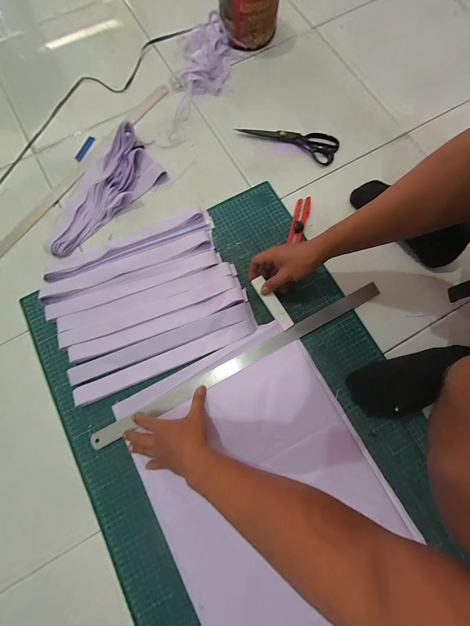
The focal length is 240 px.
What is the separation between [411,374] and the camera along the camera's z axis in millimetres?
444

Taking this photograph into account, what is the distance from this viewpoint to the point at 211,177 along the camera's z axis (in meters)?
0.561

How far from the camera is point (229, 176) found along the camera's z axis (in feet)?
1.853

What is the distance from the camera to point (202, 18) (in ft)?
2.209

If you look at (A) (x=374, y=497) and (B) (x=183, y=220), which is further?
(B) (x=183, y=220)

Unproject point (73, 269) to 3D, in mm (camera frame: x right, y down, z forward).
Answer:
(-332, -89, 494)

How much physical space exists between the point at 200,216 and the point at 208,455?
44.8 cm

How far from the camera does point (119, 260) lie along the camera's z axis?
0.497m

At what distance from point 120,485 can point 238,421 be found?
24.0 cm

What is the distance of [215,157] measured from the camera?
57.7 centimetres

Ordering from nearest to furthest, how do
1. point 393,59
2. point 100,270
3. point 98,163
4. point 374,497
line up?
point 374,497
point 100,270
point 98,163
point 393,59

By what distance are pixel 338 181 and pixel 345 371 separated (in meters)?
0.428

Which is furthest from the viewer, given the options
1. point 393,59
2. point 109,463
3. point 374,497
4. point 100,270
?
point 393,59

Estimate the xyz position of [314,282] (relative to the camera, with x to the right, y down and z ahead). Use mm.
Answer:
(168, -64, 498)

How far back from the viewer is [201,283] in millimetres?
484

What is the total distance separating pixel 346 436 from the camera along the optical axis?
41.7 centimetres

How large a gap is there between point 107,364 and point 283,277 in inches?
14.61

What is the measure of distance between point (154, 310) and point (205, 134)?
45.0 centimetres

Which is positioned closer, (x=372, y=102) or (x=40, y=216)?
(x=40, y=216)

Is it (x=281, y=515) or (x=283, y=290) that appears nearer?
(x=281, y=515)

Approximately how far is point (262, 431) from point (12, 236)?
65.9 centimetres

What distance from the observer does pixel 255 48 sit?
0.637m

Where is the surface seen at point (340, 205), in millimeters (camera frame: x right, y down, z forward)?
(237, -242, 537)
